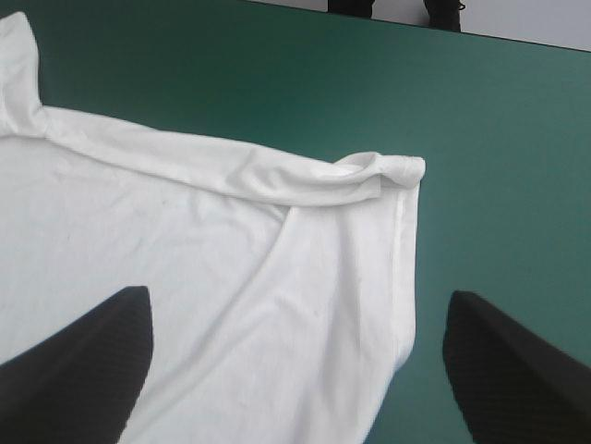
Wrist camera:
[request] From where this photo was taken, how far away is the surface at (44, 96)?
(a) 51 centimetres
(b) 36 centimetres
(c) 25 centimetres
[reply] (a)
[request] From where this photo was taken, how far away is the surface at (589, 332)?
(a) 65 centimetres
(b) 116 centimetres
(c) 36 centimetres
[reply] (c)
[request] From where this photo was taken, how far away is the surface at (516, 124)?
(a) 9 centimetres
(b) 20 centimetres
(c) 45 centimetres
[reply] (c)
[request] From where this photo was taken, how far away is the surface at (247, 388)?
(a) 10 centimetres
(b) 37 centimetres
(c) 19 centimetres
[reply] (b)
